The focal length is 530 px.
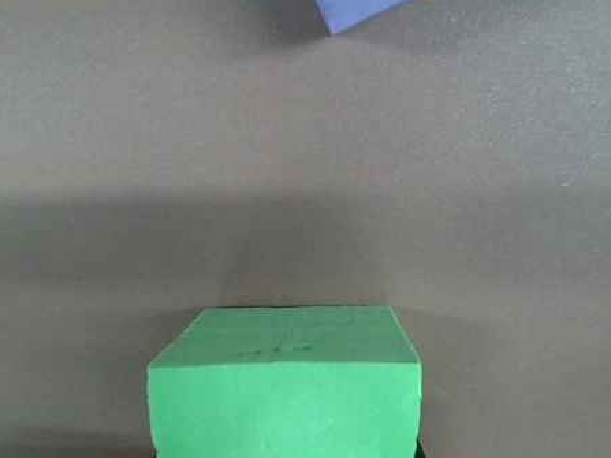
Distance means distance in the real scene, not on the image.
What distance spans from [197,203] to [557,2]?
12.7cm

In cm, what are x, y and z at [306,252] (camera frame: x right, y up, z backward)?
(0.1, -0.8, -17.5)

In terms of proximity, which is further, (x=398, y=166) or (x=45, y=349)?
(x=45, y=349)

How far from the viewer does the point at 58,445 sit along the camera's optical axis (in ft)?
0.643

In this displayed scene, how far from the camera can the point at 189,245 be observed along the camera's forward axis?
0.180 metres

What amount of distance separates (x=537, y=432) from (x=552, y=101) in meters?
0.109

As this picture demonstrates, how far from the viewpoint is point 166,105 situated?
6.86 inches

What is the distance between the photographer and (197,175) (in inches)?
6.94

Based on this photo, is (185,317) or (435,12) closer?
(435,12)

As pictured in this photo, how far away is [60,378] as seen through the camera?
0.630 ft

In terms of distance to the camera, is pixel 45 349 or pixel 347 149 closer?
pixel 347 149

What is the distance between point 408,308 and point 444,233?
28 mm

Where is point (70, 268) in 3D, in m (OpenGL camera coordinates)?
(-0.081, -0.014, -0.186)

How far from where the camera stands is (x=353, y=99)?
167mm

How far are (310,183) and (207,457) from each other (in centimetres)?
8.9

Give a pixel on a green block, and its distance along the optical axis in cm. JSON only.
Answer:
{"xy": [282, 423], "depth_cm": 11.4}

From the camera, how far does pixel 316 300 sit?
177mm

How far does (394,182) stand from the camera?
16.9 cm
